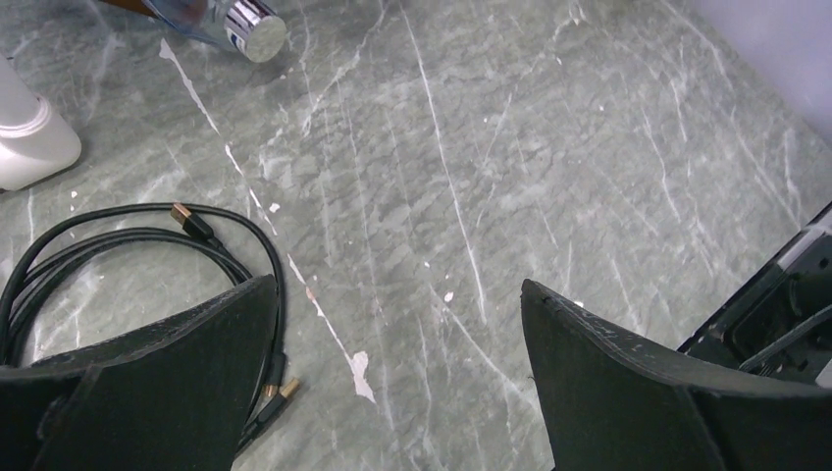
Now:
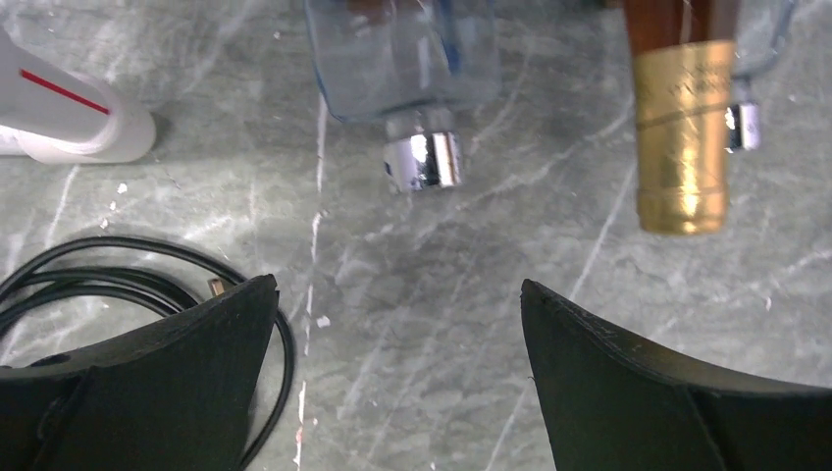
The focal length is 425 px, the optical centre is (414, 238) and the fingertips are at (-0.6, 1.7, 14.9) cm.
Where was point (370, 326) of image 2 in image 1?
[309, 194]
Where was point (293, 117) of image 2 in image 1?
[173, 101]
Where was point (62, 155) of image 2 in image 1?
[9, 180]
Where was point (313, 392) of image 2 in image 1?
[299, 257]
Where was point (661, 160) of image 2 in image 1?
out of view
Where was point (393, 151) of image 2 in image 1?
[229, 21]
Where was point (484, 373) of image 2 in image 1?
[412, 184]
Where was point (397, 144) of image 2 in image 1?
[228, 15]
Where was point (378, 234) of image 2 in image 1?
[275, 137]
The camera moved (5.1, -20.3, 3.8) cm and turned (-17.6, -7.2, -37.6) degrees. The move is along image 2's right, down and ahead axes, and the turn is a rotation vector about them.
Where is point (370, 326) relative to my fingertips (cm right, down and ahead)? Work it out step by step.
Match in image 1: (309, 194)
Lens distortion: small
With the camera's turn undone = (309, 194) rotated by (17.6, 7.2, 37.6) degrees = (449, 20)
Shift in y = 20 − 326 = -306 px
Pixels from centre = 20 − 238 = -218 px
Depth = (focal length × move down − pixels from centre × move ahead) ÷ shift = (425 × (-20.3) − (-218) × 3.8) ÷ (-306) = (-8627.5 − (-828.4)) ÷ (-306) = -7799.1 ÷ (-306) = 25.5 cm
Right of the camera = (x − centre x) × depth ÷ focal length = (370 − 414) × 25.5 ÷ 425 = -2.6 cm
Down from the camera = (y − centre y) × depth ÷ focal length = (326 − 238) × 25.5 ÷ 425 = 5.3 cm
Offset = (right, down, depth) − fingertips = (-2.6, 5.3, 25.5) − (-0.6, 1.7, 14.9) = (-2.0, 3.6, 10.6) cm
Between the fingers? no
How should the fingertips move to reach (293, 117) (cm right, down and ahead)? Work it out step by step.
Match in image 1: (173, 101)
Lens distortion: small
With the camera's turn undone = (173, 101) rotated by (17.6, 7.2, 37.6) degrees = (390, -176)
Shift in y = -176 − 117 = -293 px
Pixels from centre = -176 − 238 = -414 px
Depth = (focal length × move down − pixels from centre × move ahead) ÷ shift = (425 × (-20.3) − (-414) × 3.8) ÷ (-293) = (-8627.5 − (-1573.2)) ÷ (-293) = -7054.3 ÷ (-293) = 24.1 cm
Right of the camera = (x − centre x) × depth ÷ focal length = (293 − 414) × 24.1 ÷ 425 = -6.9 cm
Down from the camera = (y − centre y) × depth ÷ focal length = (117 − 238) × 24.1 ÷ 425 = -6.9 cm
Offset = (right, down, depth) − fingertips = (-6.9, -6.9, 24.1) − (-0.6, 1.7, 14.9) = (-6.3, -8.6, 9.2) cm
Between the fingers? no
